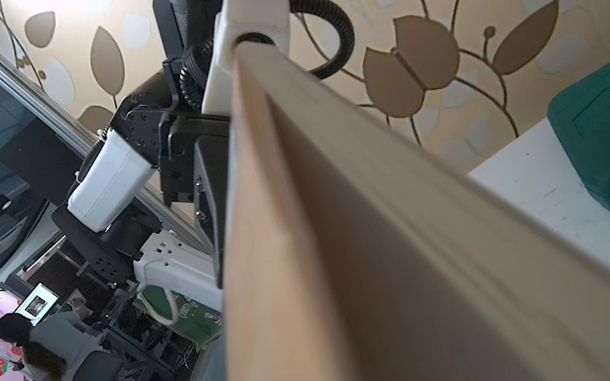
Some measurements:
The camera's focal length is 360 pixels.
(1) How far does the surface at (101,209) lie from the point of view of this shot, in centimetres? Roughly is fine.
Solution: 42 cm
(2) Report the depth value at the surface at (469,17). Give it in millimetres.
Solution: 614 mm
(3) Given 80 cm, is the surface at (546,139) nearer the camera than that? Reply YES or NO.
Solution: YES
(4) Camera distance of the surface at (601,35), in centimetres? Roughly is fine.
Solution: 61 cm
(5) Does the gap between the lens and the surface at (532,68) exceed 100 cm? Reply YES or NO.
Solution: NO
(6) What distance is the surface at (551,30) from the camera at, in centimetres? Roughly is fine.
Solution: 61 cm
